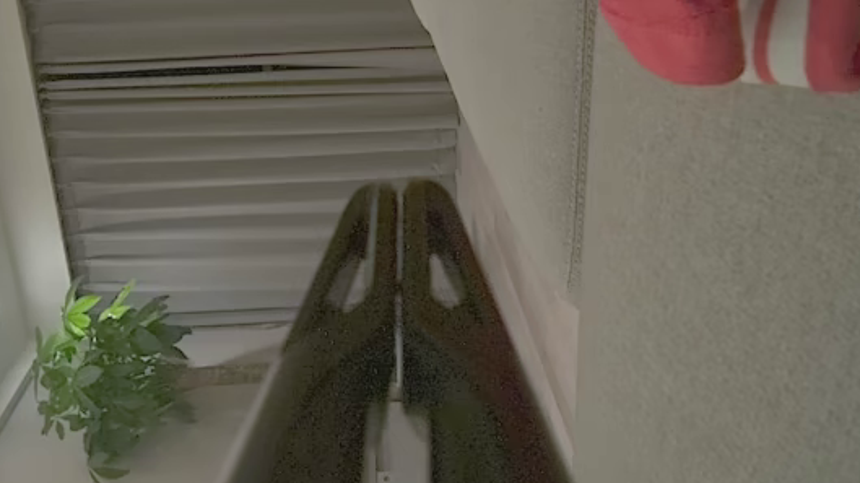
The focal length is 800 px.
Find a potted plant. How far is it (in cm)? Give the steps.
Position in the image: (111, 360)
Edge pixels: (43, 427), (170, 321)
Size in the image = √((170 − 43)² + (427 − 321)²) = 165 px
True size ≈ 75.3 cm
Depth = focal length × true size ÷ size in the image = 800 × 75.3 ÷ 165 = 365.1 cm
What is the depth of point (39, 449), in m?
3.516
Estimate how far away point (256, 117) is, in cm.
395.0
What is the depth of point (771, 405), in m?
0.215
